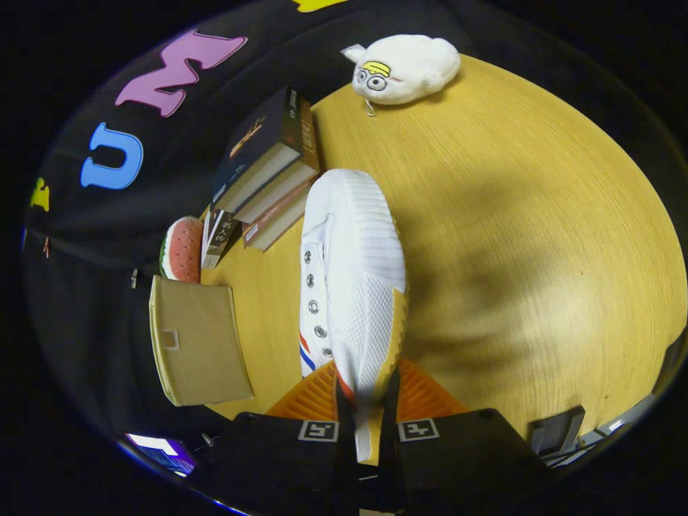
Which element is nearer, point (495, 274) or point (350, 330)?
point (350, 330)

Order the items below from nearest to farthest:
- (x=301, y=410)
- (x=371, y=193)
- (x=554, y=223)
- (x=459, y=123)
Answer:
(x=301, y=410), (x=371, y=193), (x=554, y=223), (x=459, y=123)

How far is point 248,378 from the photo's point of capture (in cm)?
38.0

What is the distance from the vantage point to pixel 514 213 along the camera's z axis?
0.557 feet

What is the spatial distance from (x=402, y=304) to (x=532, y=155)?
0.753ft

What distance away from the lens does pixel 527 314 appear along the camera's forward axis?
146mm

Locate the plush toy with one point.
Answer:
(405,68)

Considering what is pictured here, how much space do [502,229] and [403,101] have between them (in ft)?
0.894

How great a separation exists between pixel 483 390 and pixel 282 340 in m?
0.292

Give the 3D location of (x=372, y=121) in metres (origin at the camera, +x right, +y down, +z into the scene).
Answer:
(0.040, -0.263, 0.329)

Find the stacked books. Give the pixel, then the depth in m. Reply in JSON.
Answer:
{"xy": [269, 172], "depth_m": 0.278}

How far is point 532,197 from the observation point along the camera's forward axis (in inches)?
6.24

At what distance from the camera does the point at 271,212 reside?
354mm

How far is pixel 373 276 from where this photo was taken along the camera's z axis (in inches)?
3.72

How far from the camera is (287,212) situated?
0.354 meters

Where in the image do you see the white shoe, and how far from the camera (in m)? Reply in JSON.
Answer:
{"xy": [353, 271], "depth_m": 0.096}

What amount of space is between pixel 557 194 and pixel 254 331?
1.632 ft

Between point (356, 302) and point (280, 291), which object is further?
point (280, 291)

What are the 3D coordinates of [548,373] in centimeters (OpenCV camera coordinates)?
(17.0, 11.1, 11.6)

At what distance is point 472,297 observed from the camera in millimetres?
183
